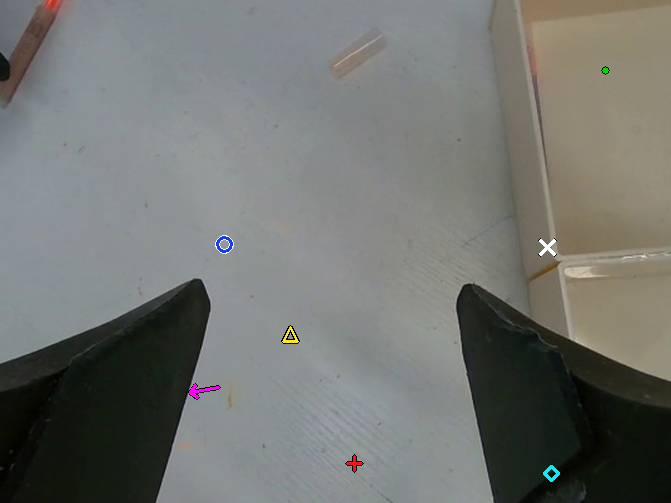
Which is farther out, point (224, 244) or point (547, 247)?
point (224, 244)

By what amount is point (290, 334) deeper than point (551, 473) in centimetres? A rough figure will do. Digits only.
21

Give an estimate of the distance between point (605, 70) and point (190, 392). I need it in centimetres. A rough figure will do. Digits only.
31

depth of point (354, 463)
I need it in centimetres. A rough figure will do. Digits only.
27

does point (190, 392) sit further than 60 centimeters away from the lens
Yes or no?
no

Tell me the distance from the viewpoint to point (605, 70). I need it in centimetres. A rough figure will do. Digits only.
28

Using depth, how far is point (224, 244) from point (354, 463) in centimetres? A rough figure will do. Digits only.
15

